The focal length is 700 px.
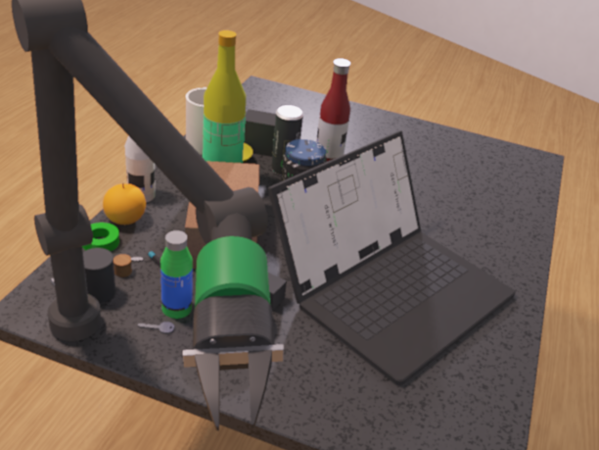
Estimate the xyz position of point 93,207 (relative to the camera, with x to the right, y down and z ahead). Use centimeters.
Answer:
(-67.1, -5.8, 228.8)

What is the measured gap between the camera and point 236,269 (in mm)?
648

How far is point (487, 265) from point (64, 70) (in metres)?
0.801

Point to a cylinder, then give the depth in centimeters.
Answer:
[100, 274], 103.7 centimeters

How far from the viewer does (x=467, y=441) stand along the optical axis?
927mm

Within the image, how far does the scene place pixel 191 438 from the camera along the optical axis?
1615mm

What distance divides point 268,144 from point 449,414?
0.698 metres

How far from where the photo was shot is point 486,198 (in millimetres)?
1412

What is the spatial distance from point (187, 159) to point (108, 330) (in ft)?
1.327

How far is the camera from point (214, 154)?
128.8 centimetres

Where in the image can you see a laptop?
(378, 262)

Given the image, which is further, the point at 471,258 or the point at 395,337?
the point at 471,258

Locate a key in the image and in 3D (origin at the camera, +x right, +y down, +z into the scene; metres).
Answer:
(162,326), at (-0.202, 0.150, 1.037)

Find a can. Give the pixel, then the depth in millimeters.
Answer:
(285,133), 1344 millimeters

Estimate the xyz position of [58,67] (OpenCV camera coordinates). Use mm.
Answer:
(-251, -164, 729)

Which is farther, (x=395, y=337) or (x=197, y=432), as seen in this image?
(x=197, y=432)

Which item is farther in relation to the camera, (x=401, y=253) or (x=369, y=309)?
(x=401, y=253)

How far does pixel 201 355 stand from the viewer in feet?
1.977

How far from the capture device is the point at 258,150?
4.781 ft

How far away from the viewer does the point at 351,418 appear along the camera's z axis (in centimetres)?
94.0

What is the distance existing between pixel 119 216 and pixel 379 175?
44.7 centimetres
